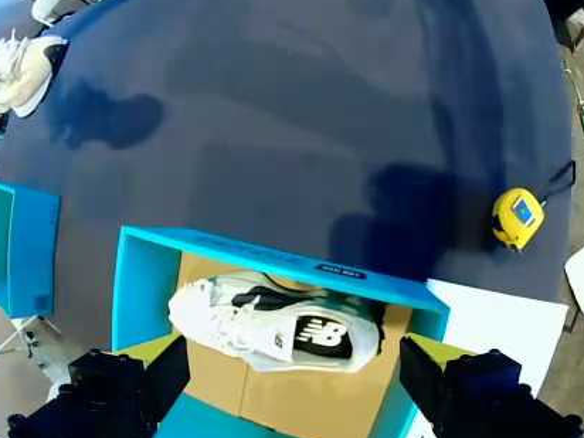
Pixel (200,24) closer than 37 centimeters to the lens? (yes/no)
No

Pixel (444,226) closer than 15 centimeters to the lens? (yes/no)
No

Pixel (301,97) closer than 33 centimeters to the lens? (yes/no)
No

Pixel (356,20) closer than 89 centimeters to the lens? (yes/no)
Yes

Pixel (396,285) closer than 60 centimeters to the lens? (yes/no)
Yes

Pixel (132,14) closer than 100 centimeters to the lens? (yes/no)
Yes

